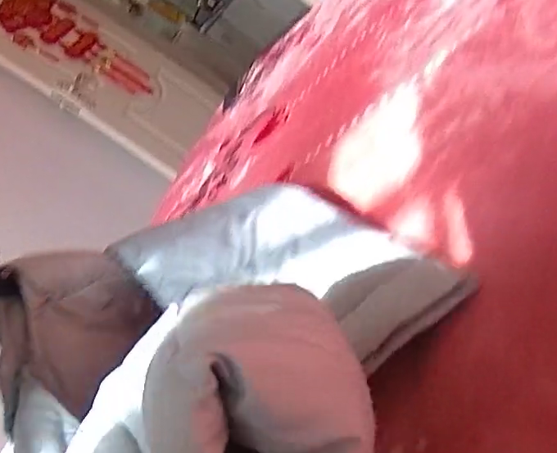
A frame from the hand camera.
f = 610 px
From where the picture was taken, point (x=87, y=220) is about 2237 mm away.
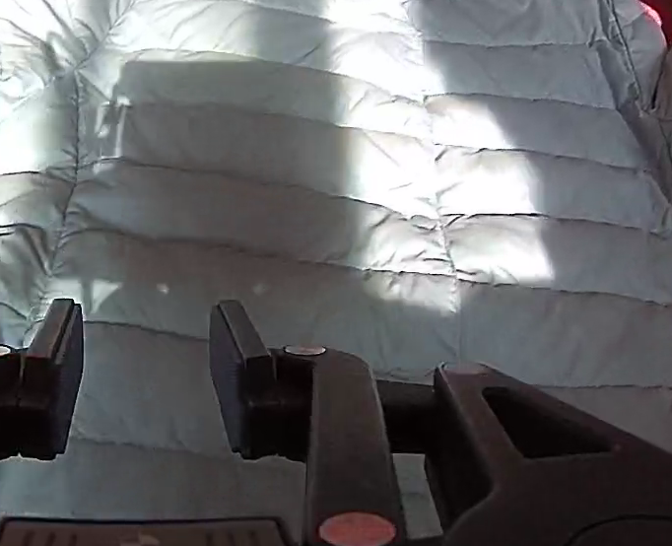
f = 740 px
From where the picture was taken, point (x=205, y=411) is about 241 mm away.
